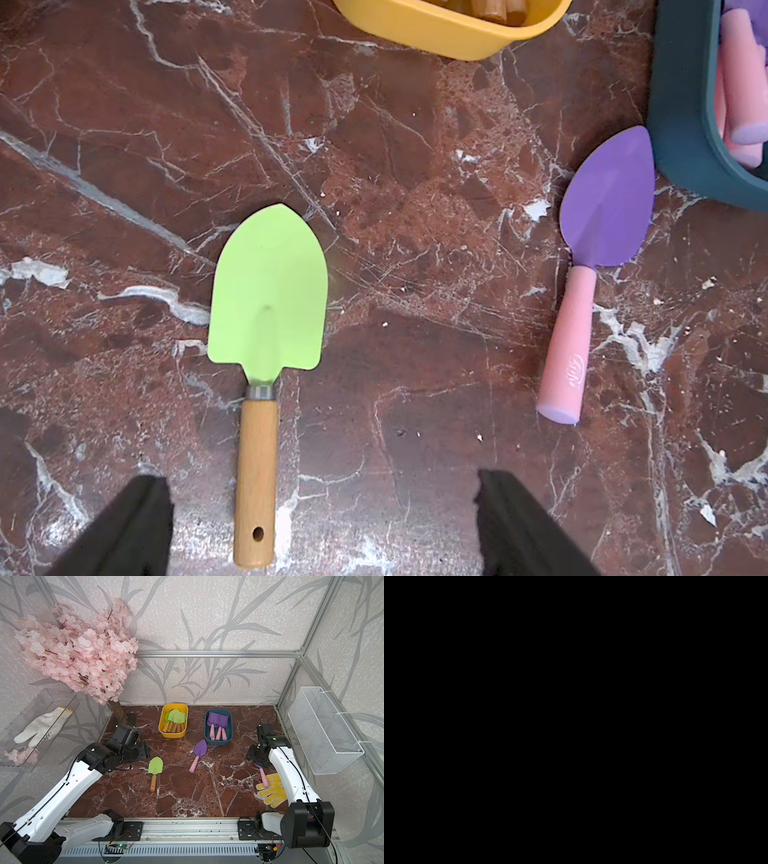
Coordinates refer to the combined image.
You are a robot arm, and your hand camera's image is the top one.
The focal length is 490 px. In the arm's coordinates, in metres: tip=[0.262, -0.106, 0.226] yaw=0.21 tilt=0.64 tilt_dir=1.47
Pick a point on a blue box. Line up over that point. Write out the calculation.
Blue box: at (683, 151)
Spot straight below the gripper: (244, 361)
Offset right in the picture ≈ 0.306 m
Offset up in the picture ≈ 0.132 m
Picture right, in the arm's axes = (cos(yaw), sin(yaw)) = (cos(0.21), sin(0.21)) = (0.978, 0.208)
Picture up, in the arm's axes = (-sin(yaw), cos(yaw)) = (-0.208, 0.978)
Move = offset right × picture right + offset up × picture up = 0.306 × (0.978, 0.208) + 0.132 × (-0.208, 0.978) = (0.272, 0.193) m
Goal = tip + move = (0.262, -0.106) + (0.272, 0.193) = (0.534, 0.087) m
Length of the move = √(0.272² + 0.193²) = 0.334 m
Lined up before moving (within 0.02 m)? 0.334 ≥ 0.02, so no
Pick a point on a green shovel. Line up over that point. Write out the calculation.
Green shovel: at (268, 295)
Spot straight below the gripper: (244, 361)
Offset right in the picture ≈ 0.014 m
Offset up in the picture ≈ 0.038 m
Picture right, in the arm's axes = (cos(yaw), sin(yaw)) = (cos(0.21), sin(0.21)) = (0.978, 0.208)
Picture up, in the arm's axes = (-sin(yaw), cos(yaw)) = (-0.208, 0.978)
Move = offset right × picture right + offset up × picture up = 0.014 × (0.978, 0.208) + 0.038 × (-0.208, 0.978) = (0.006, 0.040) m
Goal = tip + move = (0.262, -0.106) + (0.006, 0.040) = (0.268, -0.066) m
Length of the move = √(0.006² + 0.040²) = 0.040 m
Lined up before moving (within 0.02 m)? 0.040 ≥ 0.02, so no
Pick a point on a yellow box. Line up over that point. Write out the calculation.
Yellow box: at (448, 24)
Spot straight below the gripper: (244, 361)
Offset right in the picture ≈ 0.116 m
Offset up in the picture ≈ 0.191 m
Picture right, in the arm's axes = (cos(yaw), sin(yaw)) = (cos(0.21), sin(0.21)) = (0.978, 0.208)
Picture up, in the arm's axes = (-sin(yaw), cos(yaw)) = (-0.208, 0.978)
Move = offset right × picture right + offset up × picture up = 0.116 × (0.978, 0.208) + 0.191 × (-0.208, 0.978) = (0.074, 0.211) m
Goal = tip + move = (0.262, -0.106) + (0.074, 0.211) = (0.336, 0.105) m
Length of the move = √(0.074² + 0.211²) = 0.224 m
Lined up before moving (within 0.02 m)? 0.224 ≥ 0.02, so no
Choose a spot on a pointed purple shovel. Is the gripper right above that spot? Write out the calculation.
Pointed purple shovel: at (607, 201)
Spot straight below the gripper: (244, 361)
Offset right in the picture ≈ 0.269 m
Offset up in the picture ≈ 0.102 m
Picture right, in the arm's axes = (cos(yaw), sin(yaw)) = (cos(0.21), sin(0.21)) = (0.978, 0.208)
Picture up, in the arm's axes = (-sin(yaw), cos(yaw)) = (-0.208, 0.978)
Move = offset right × picture right + offset up × picture up = 0.269 × (0.978, 0.208) + 0.102 × (-0.208, 0.978) = (0.242, 0.156) m
Goal = tip + move = (0.262, -0.106) + (0.242, 0.156) = (0.504, 0.050) m
Length of the move = √(0.242² + 0.156²) = 0.288 m
Lined up (within 0.02 m)? 0.288 ≥ 0.02, so no
